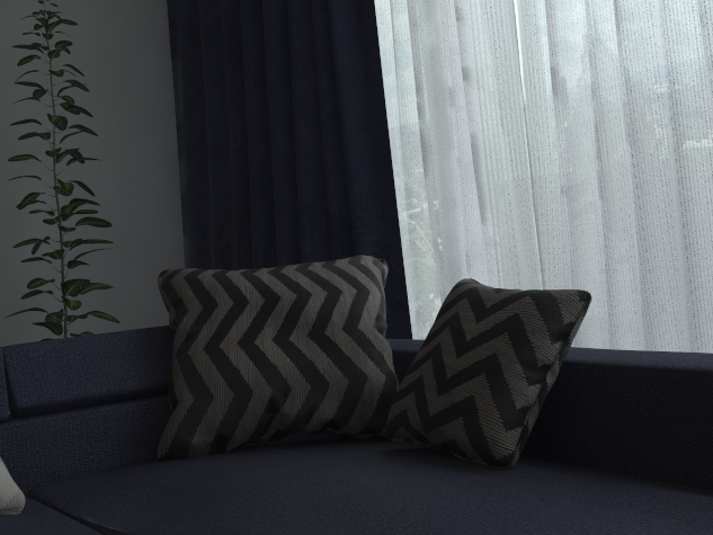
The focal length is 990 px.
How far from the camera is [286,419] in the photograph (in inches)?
91.3

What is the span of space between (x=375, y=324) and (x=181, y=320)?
0.47m

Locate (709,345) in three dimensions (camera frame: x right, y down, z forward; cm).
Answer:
(87, 19, 252)

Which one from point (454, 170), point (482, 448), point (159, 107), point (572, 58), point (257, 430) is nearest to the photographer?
point (482, 448)

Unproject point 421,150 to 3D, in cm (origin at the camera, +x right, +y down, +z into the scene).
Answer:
(22, -39, 329)

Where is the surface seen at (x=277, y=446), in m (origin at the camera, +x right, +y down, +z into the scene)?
(-0.18, 0.41, 2.38)

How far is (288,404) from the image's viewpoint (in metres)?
2.32

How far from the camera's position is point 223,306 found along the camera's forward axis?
7.96ft

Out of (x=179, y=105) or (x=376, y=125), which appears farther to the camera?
(x=179, y=105)

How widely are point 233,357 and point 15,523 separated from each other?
632mm

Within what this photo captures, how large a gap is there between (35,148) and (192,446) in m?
2.43

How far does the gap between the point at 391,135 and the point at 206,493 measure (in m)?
1.84

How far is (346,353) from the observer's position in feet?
7.75

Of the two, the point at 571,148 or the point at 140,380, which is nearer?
the point at 140,380

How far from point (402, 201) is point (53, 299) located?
174 centimetres

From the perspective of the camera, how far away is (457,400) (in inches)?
79.8

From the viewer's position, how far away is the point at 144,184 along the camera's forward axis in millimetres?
4591

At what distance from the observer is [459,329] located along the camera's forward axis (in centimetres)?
215

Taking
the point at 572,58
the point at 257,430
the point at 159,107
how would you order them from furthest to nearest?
the point at 159,107, the point at 572,58, the point at 257,430

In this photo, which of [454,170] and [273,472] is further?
[454,170]

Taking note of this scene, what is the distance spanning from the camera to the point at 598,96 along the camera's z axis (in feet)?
8.88

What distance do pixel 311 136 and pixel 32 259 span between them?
1.19 metres

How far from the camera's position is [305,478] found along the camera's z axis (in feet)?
6.29
